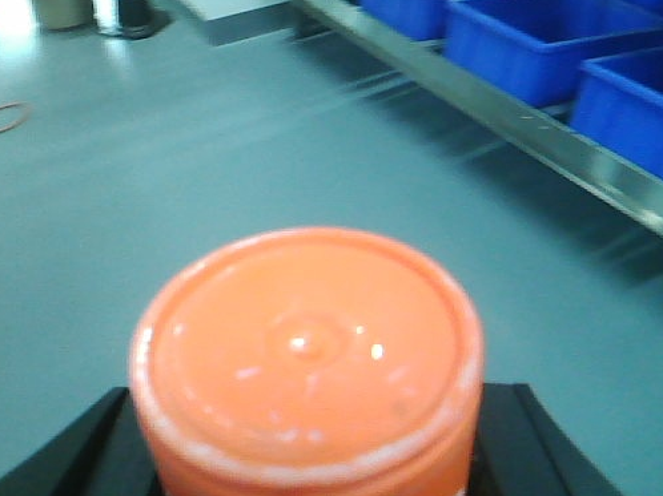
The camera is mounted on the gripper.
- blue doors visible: no
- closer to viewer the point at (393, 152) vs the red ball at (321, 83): not visible
